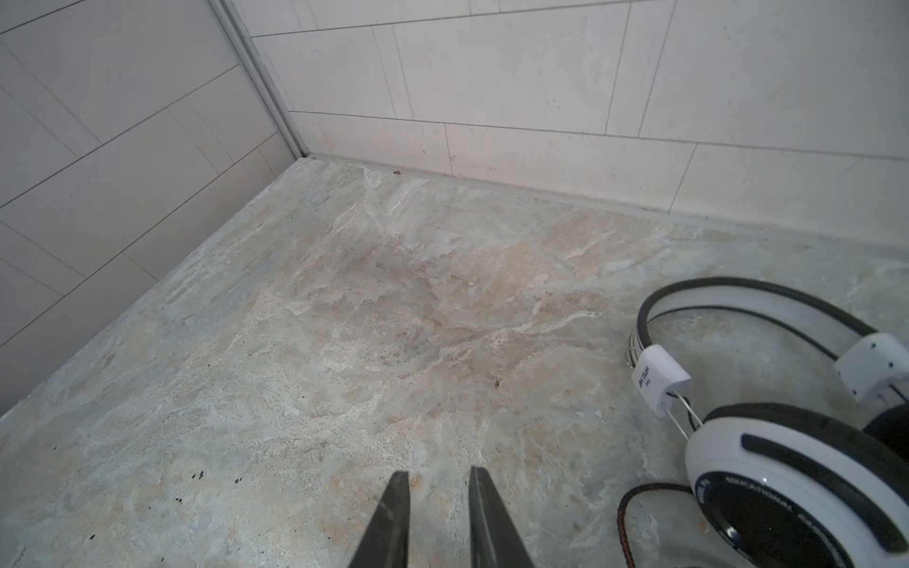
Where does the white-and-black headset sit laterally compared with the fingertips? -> 0.188 meters to the right.
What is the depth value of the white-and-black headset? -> 0.164 meters.
